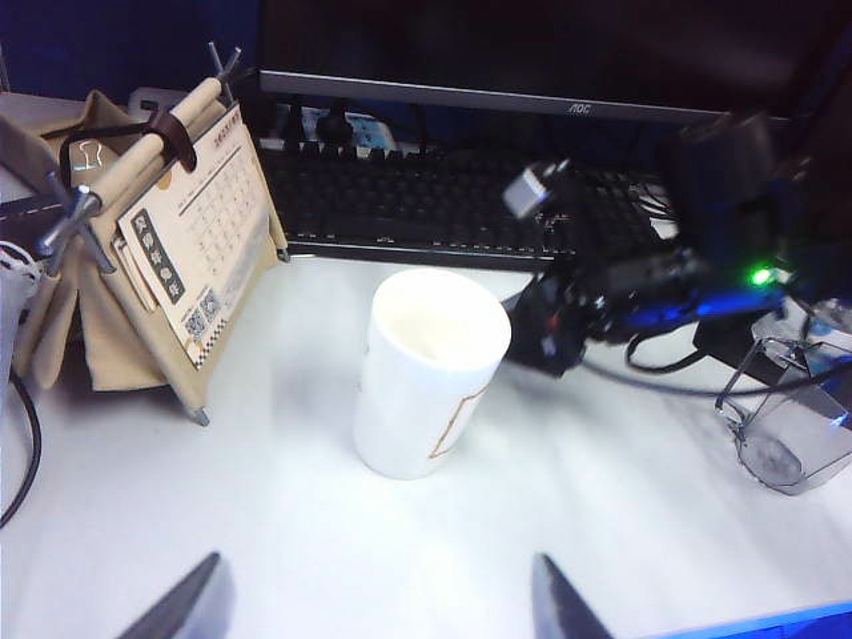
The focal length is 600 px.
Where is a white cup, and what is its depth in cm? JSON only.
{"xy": [439, 333], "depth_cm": 36.4}
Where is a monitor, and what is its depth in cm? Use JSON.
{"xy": [684, 60], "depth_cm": 61.4}
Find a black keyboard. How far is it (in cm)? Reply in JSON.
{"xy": [380, 205], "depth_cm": 57.1}
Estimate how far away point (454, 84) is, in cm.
53.9
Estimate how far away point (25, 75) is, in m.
0.614
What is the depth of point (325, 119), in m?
0.635
